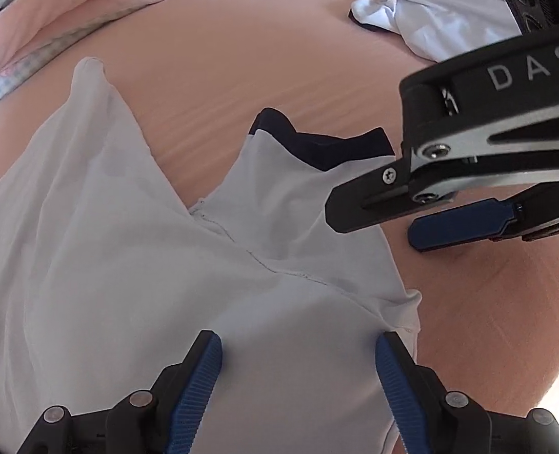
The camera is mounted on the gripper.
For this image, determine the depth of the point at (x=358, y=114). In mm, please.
229 mm.
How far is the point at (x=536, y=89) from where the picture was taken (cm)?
4.4 cm.
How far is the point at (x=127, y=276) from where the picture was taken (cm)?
15.8 cm.
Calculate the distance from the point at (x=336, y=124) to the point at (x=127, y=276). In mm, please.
175 mm.
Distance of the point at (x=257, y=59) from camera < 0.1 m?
No.
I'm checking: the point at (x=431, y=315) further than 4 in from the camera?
Yes.
